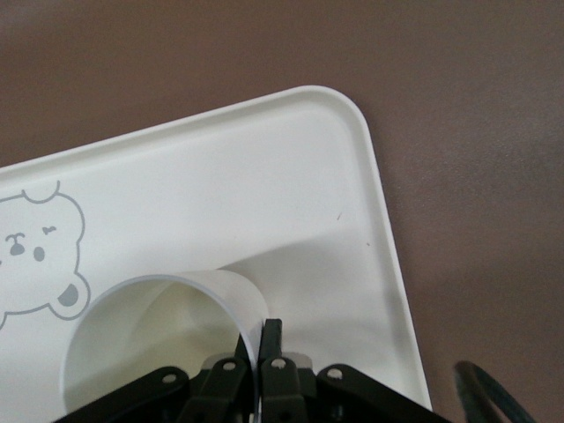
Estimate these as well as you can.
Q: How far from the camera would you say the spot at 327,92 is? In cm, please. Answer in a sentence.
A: The camera is 19.0 cm from the spot at 327,92.
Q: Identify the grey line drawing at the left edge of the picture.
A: It is a cartoon bear.
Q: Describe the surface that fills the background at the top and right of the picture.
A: It is a plain, smooth brown surface.
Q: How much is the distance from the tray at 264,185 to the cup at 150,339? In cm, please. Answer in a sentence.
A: My estimate is 10.6 cm.
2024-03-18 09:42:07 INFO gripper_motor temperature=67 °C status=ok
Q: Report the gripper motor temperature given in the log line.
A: The gripper motor temperature is 67 °C.
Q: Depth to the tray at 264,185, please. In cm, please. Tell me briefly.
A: Estimated at 20.2 cm.
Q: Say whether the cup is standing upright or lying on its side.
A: The cup is lying on its side.
